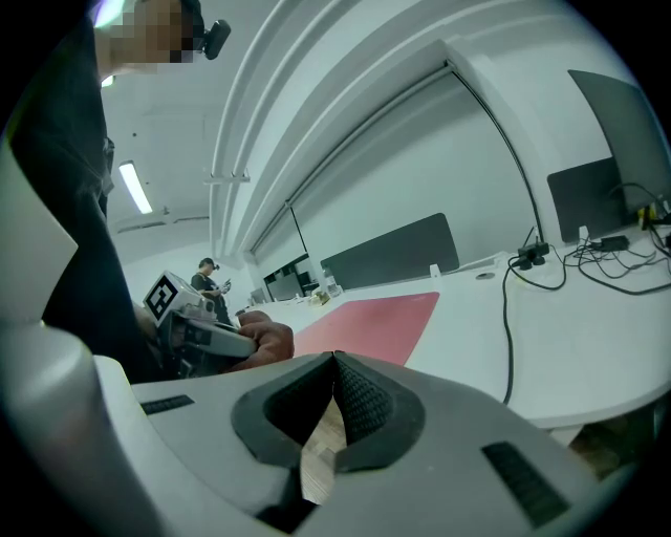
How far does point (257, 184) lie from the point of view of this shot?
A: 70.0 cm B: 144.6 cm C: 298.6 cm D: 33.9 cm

B

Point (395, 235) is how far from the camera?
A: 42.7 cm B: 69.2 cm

B

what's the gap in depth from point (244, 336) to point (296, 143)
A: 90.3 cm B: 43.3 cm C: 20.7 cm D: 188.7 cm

A

